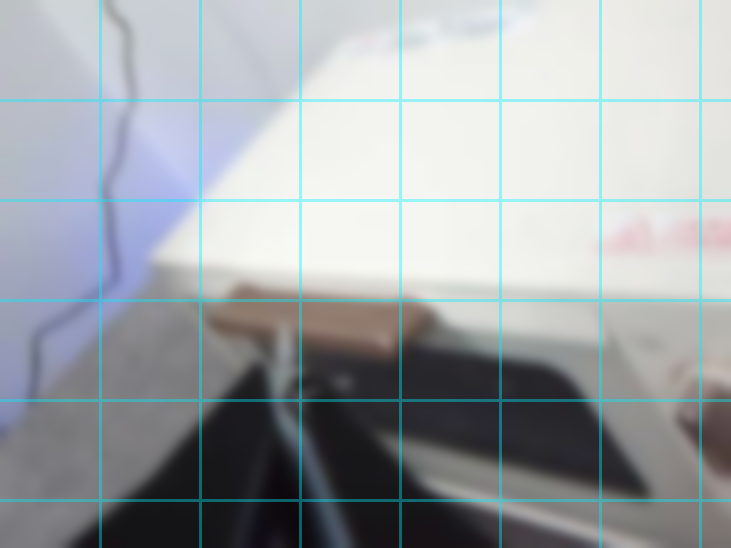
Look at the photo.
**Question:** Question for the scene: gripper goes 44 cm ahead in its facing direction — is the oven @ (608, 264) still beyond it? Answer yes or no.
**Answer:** no

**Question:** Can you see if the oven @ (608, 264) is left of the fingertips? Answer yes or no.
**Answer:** no

